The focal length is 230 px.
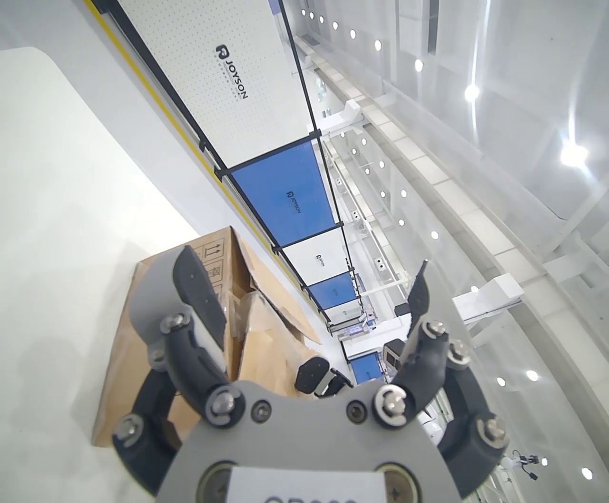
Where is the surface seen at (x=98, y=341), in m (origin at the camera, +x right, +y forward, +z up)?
(-0.248, 0.251, -0.105)

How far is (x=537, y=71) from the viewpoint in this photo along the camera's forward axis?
4.181m

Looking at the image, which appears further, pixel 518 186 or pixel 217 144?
pixel 518 186

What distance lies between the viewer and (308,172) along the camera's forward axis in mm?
2604

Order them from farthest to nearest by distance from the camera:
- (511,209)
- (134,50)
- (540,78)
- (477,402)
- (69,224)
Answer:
(511,209)
(540,78)
(134,50)
(69,224)
(477,402)

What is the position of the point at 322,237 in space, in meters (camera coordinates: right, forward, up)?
(0.187, 3.475, 0.216)

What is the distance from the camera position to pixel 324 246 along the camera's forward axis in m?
3.642

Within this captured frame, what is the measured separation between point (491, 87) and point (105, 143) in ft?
26.104

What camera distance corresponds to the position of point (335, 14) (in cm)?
860.6

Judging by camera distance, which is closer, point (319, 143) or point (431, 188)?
point (319, 143)

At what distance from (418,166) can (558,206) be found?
4.067m

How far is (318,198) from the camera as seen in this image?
9.569 ft

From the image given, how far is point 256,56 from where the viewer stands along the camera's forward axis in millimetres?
1720

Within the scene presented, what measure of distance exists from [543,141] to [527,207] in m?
1.813

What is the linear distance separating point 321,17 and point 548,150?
984.7cm

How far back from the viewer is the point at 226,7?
145.8 cm

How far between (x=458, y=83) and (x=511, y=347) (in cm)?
771.0

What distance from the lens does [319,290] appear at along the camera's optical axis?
4.646m

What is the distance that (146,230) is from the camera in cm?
38.3

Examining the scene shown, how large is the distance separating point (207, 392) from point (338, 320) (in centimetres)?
624.7

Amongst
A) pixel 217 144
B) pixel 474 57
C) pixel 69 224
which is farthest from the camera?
pixel 474 57

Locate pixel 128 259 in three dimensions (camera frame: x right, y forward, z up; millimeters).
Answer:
(-272, 329, -12)

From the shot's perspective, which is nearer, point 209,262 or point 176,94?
point 209,262
